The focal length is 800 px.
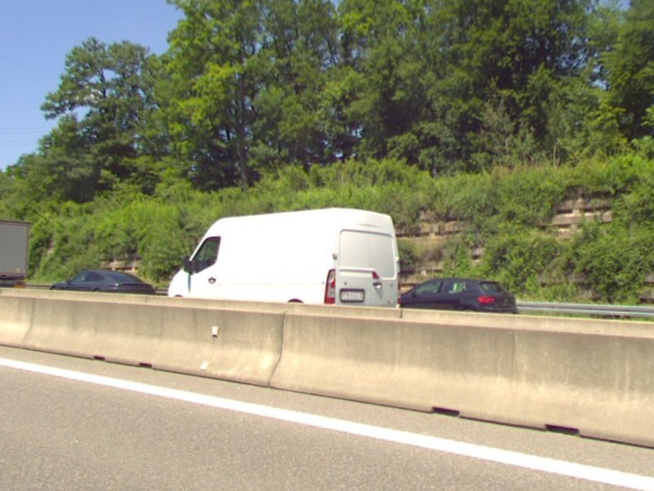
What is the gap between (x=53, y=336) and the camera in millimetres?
12550

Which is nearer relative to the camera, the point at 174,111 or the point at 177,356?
the point at 177,356

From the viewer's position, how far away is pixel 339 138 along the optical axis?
63.3 meters

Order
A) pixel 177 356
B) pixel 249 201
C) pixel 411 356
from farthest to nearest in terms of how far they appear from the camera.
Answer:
1. pixel 249 201
2. pixel 177 356
3. pixel 411 356

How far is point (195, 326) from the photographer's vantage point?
10.1 metres

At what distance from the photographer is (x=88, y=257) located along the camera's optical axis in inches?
2235

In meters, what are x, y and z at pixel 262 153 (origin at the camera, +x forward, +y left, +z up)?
(68.28, 5.39, 7.58)

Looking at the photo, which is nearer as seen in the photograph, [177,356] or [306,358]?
[306,358]

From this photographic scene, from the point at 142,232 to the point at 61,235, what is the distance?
34.1 ft

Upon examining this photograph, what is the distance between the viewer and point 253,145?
70774mm

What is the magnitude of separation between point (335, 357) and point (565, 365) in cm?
264

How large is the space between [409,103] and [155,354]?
48.7 metres

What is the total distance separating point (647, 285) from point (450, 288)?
1876cm

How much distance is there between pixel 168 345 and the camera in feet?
34.4

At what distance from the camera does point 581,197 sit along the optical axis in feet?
105

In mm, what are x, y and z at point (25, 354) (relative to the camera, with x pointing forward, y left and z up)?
(12651, 4652, -1642)

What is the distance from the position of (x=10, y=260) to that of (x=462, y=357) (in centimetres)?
3721

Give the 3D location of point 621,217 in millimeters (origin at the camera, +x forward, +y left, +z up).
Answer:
(30455, -11374, 1048)

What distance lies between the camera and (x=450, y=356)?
735cm

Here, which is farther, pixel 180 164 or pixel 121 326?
pixel 180 164

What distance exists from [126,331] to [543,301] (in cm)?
1130

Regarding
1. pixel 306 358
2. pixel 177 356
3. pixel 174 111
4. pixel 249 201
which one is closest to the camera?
pixel 306 358

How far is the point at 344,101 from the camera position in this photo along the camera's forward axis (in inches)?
2484
